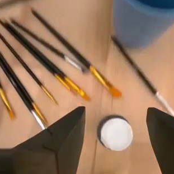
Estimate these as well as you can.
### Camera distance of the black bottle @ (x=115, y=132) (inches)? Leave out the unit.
5.9

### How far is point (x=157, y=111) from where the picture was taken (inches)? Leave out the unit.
3.8

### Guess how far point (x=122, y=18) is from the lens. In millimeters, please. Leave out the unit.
187

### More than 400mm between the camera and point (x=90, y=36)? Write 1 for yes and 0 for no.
0

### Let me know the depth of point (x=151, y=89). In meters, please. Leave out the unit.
0.249

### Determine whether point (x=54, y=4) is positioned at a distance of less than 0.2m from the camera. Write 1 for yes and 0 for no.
0

